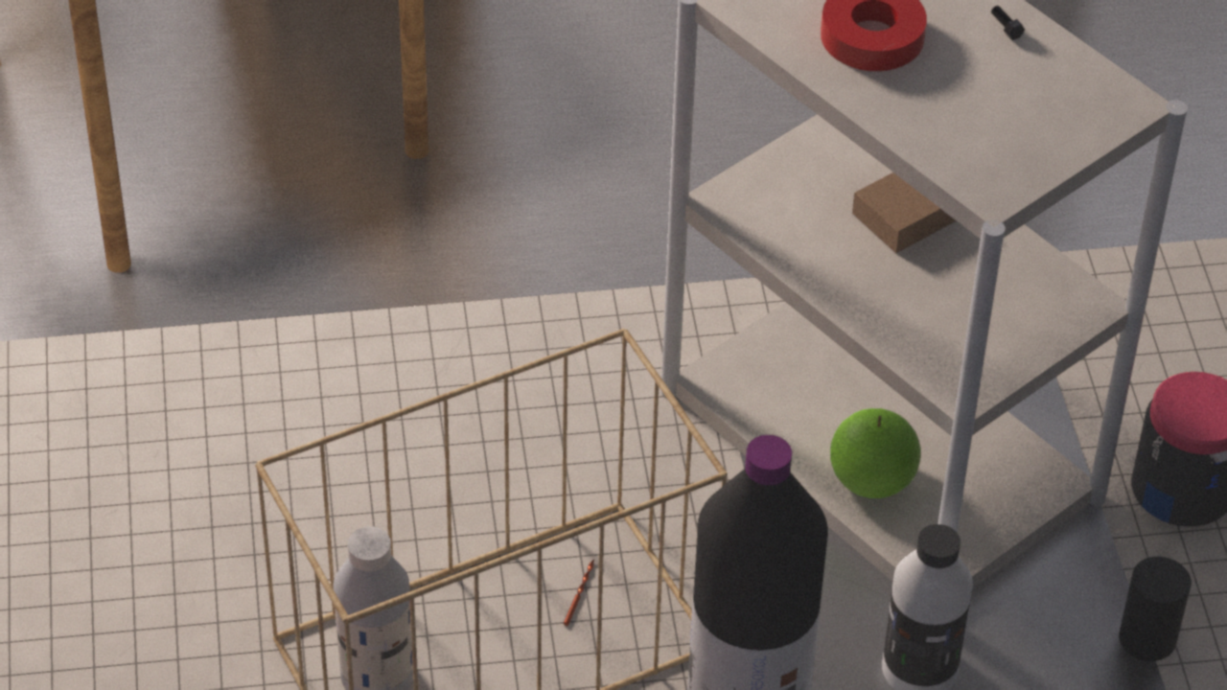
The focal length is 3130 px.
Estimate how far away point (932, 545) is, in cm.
219.8
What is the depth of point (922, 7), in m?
2.155
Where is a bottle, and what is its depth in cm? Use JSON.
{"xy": [757, 578], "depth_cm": 207.0}
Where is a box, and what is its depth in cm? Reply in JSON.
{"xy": [897, 212], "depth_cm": 229.4}
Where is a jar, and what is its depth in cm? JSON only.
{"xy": [1184, 450], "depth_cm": 234.8}
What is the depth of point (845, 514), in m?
2.387
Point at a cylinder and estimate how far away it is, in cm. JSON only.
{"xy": [1154, 609], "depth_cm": 227.4}
